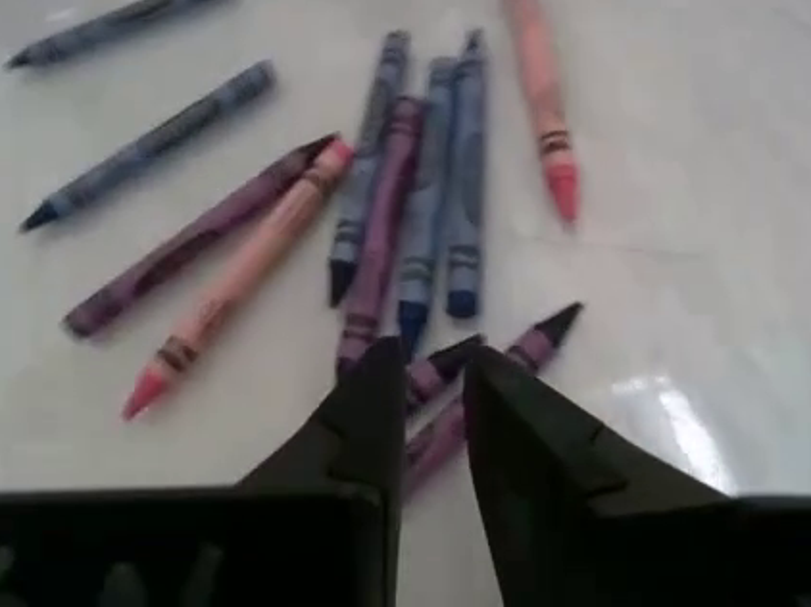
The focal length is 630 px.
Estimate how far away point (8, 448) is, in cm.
16.7
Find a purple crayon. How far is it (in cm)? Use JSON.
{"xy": [262, 191], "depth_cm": 18.6}
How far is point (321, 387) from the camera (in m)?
0.156
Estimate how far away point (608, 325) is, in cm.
14.7
